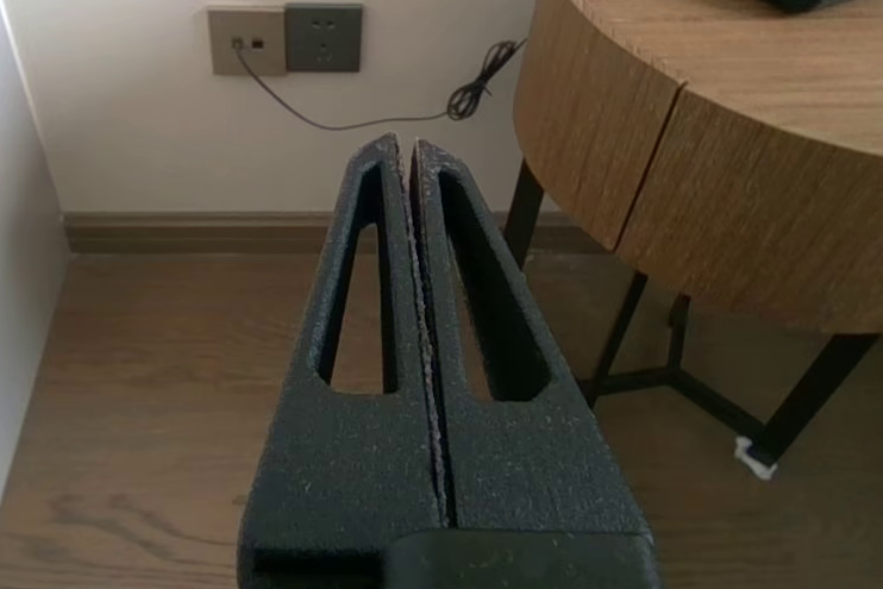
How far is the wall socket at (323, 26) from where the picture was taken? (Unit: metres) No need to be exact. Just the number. 0.91
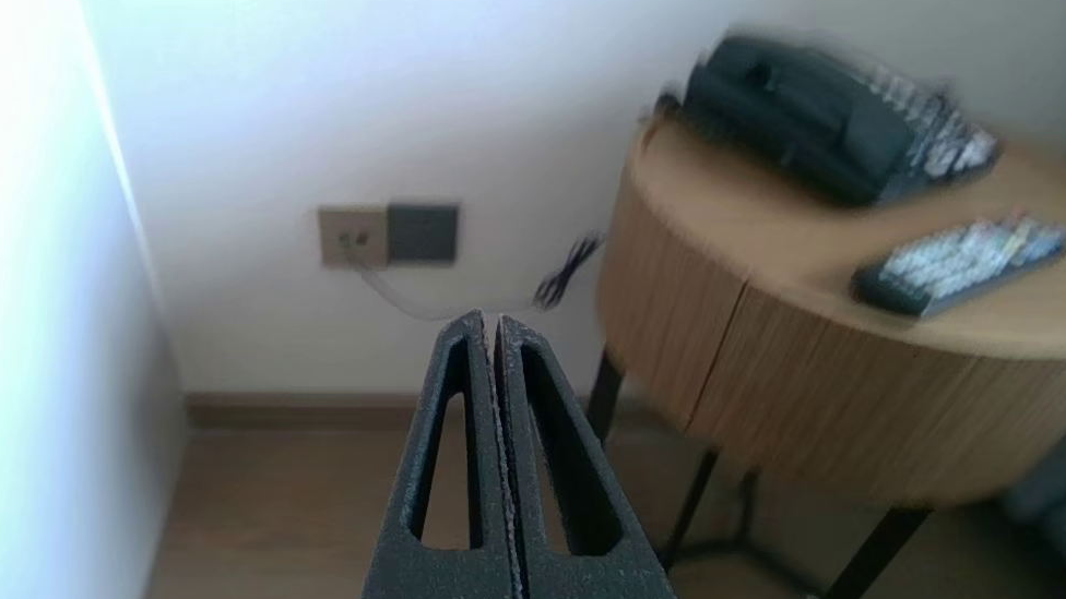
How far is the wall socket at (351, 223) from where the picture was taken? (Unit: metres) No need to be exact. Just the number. 0.91
